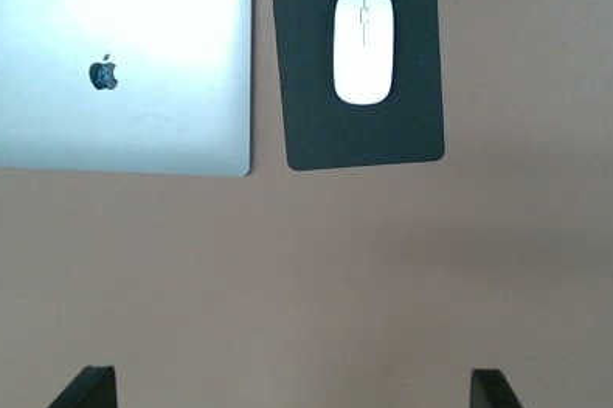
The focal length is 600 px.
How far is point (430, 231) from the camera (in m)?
0.64
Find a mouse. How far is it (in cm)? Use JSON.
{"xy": [365, 14], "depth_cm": 58.8}
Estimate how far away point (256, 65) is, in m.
0.62
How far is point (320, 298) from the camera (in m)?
0.66
